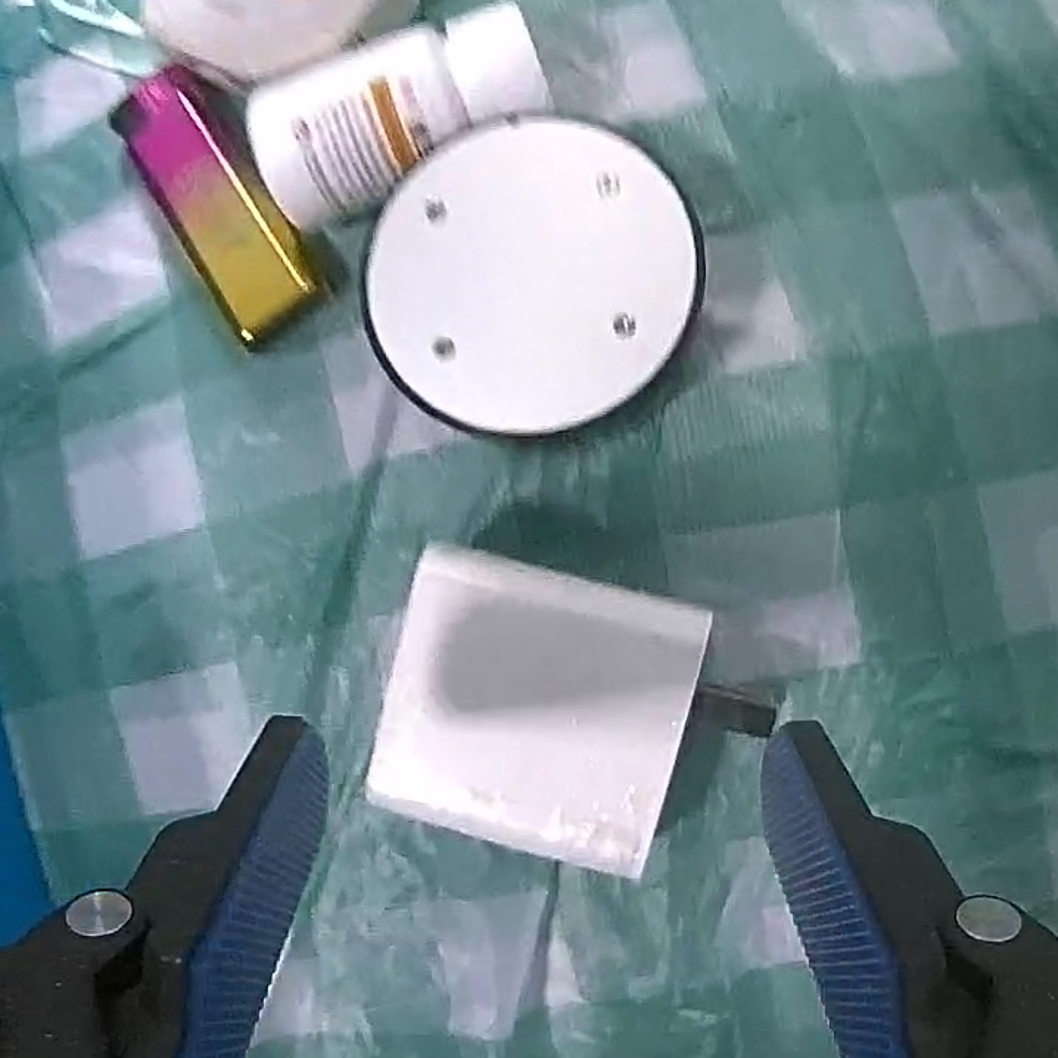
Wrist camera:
the round white disc aperture needed: 0.06 meters
camera depth of the round white disc: 0.15 meters
direct distance the round white disc at pixel (534, 265)–the white pill bottle at pixel (338, 133): 0.05 meters
viewer distance to the white pill bottle: 0.16 meters
